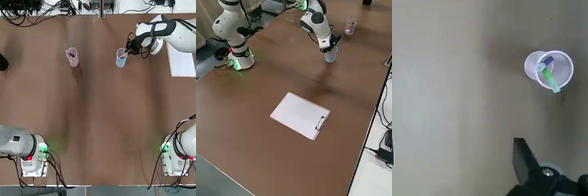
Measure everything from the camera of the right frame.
How far forward is the green pen at column 551, row 80, measured from the fingertips along where the gripper points in centimeters?

~32.4 centimetres

Operator check: the green pen at column 551, row 80 left or right of TCP?

Right

